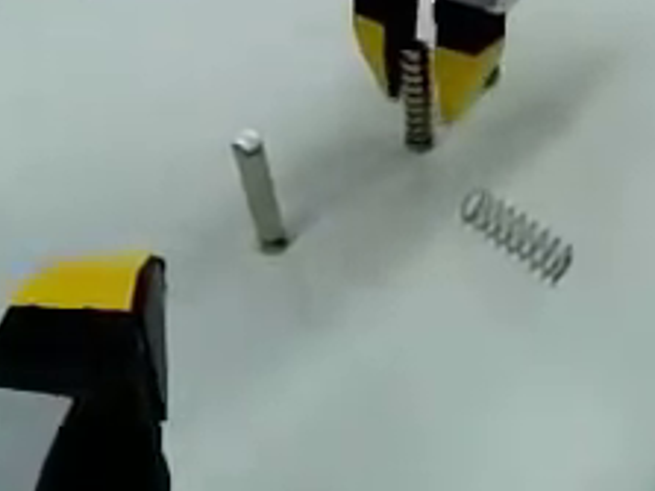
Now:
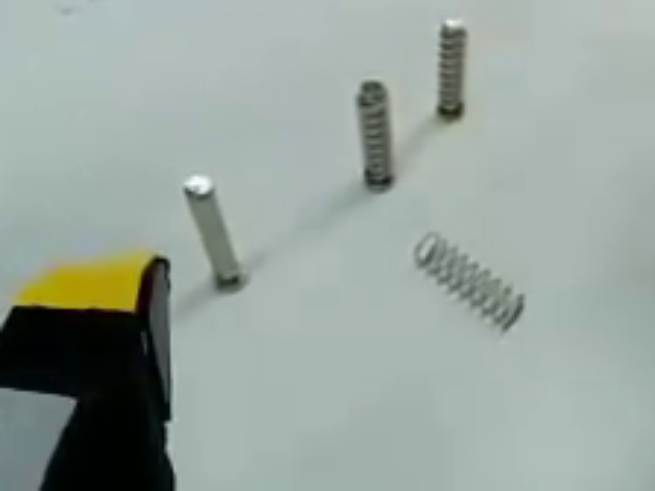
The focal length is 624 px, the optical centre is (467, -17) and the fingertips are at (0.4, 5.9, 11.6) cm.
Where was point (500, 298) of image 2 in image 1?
[549, 250]
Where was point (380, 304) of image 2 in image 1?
[426, 260]
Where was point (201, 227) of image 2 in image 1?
[247, 187]
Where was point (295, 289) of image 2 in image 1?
[340, 248]
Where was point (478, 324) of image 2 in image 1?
[527, 277]
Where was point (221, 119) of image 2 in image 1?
[250, 94]
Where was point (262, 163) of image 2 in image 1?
[301, 128]
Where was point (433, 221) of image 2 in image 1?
[478, 179]
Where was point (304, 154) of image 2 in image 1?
[343, 119]
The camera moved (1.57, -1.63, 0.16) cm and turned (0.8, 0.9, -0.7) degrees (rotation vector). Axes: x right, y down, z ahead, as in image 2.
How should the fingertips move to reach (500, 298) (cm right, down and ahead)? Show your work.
In image 1: (549, 250)
Lens distortion: too large to triangulate
Depth by eye: about 23.6 cm
Right of the camera: about 1.4 cm
Down from the camera: about 13.1 cm
Offset = (right, down, depth) - fingertips = (1.4, 13.1, 23.6) - (0.4, 5.9, 11.6) = (1.0, 7.2, 12.0) cm
Between the fingers? no
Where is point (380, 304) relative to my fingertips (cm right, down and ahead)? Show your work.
In image 1: (426, 260)
Lens distortion: too large to triangulate
Depth by eye: about 23.2 cm
Right of the camera: about -3.6 cm
Down from the camera: about 13.3 cm
Offset = (right, down, depth) - fingertips = (-3.6, 13.3, 23.2) - (0.4, 5.9, 11.6) = (-4.0, 7.4, 11.6) cm
Between the fingers? no
